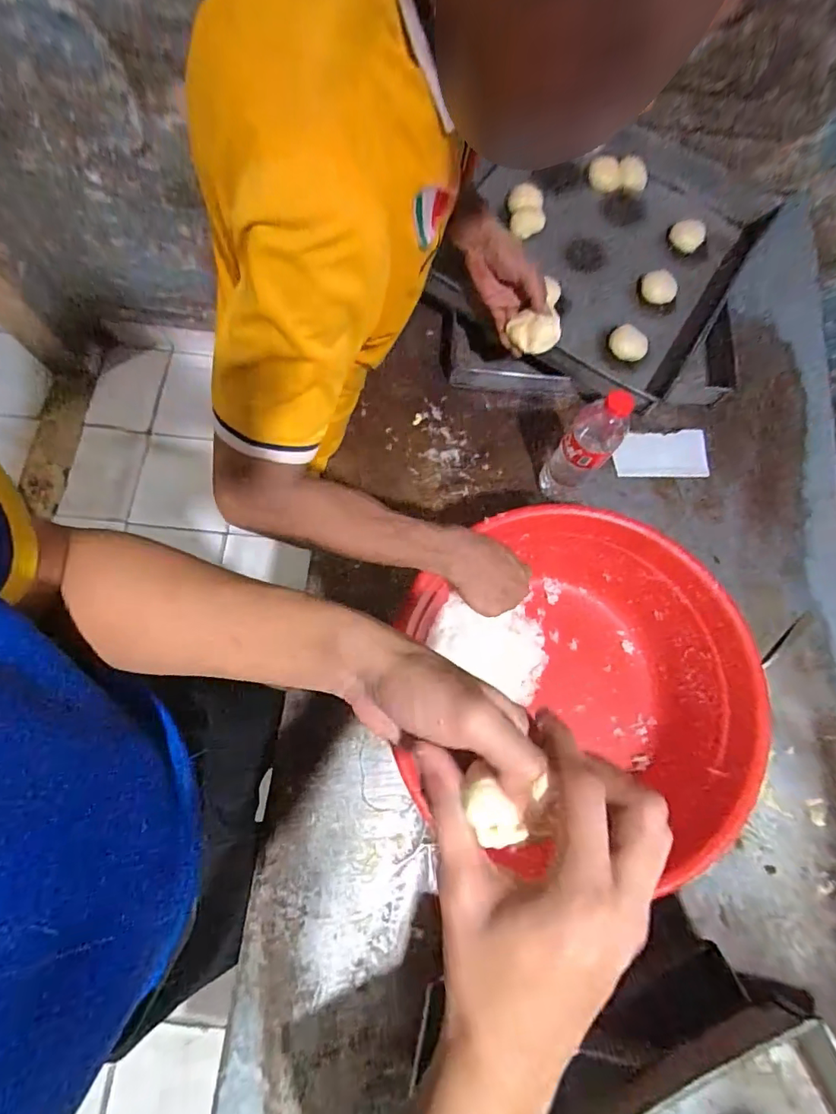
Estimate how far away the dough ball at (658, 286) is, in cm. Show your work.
Edges: (638, 288), (678, 288)
Actual size ~ 6.4 cm
Size in pixels = 678 - 638 = 40 px
Focal length ~ 510 px
Distance = focal length * actual size / size in pixels = 510 * 6.4 / 40 = 81.6 cm
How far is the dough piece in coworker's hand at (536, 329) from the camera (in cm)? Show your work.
Edges: (505, 332), (561, 332)
Actual size ~ 7.5 cm
Size in pixels = 561 - 505 = 56 px
Distance = focal length * actual size / size in pixels = 510 * 7.5 / 56 = 68.3 cm
